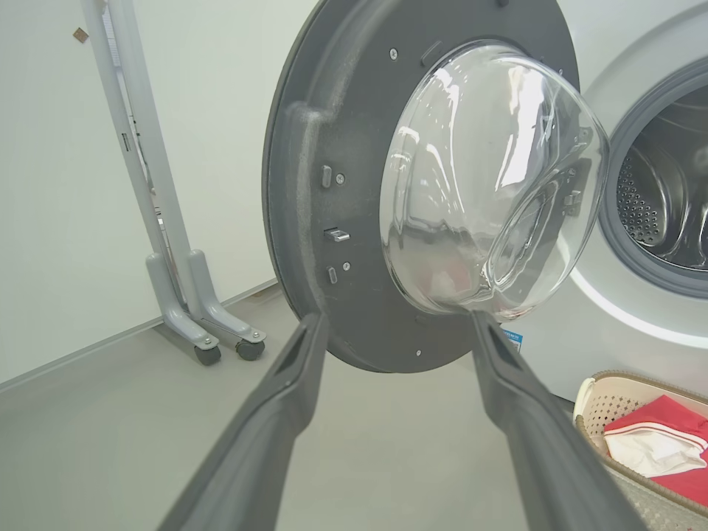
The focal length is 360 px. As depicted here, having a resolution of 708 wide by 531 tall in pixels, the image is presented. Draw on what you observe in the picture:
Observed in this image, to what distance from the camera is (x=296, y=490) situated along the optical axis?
46.5cm

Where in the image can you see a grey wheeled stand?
[191,303]

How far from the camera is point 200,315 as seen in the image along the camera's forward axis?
2.343ft

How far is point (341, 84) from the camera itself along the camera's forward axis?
0.489 feet

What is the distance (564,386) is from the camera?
0.562 m

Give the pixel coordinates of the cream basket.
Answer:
(627, 399)

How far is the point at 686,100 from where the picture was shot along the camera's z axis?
414 mm

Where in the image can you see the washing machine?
(693,324)

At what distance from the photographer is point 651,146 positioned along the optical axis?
0.458m
